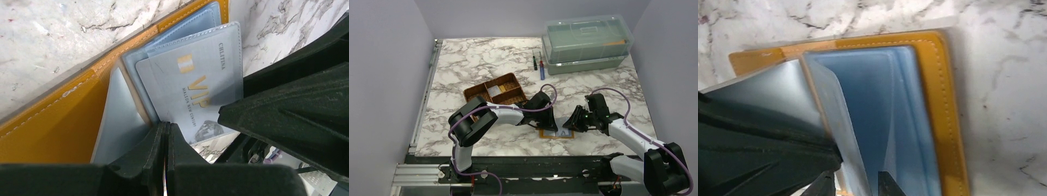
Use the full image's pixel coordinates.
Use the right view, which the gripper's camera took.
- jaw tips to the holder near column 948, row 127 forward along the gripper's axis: 7 millimetres
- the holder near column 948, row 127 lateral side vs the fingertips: right
